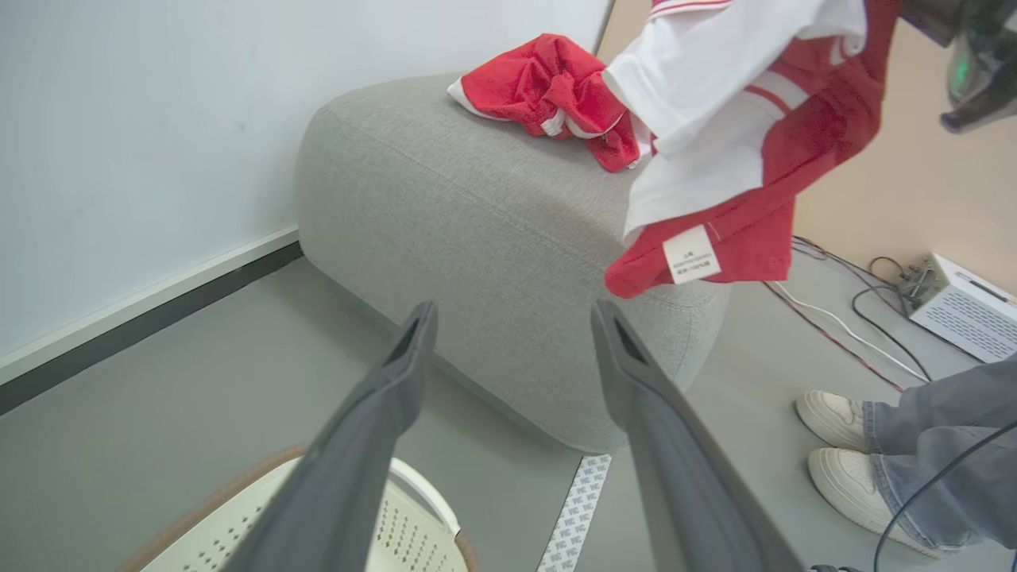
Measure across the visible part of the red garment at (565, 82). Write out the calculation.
Actual span ≈ 10.8 cm
Edges: (542, 134), (581, 47)
Apparent span = √((581 − 542)² + (134 − 47)²) = 95 px
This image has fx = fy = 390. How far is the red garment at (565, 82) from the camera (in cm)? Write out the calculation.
Depth = focal length × actual span ÷ apparent span = 390 × 10.8 ÷ 95 = 44.3 cm
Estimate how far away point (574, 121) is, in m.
0.424
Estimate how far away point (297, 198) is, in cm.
51.7
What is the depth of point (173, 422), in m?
0.453
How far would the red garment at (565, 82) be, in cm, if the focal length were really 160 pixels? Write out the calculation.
Depth = focal length × actual span ÷ apparent span = 160 × 10.8 ÷ 95 = 18.2 cm
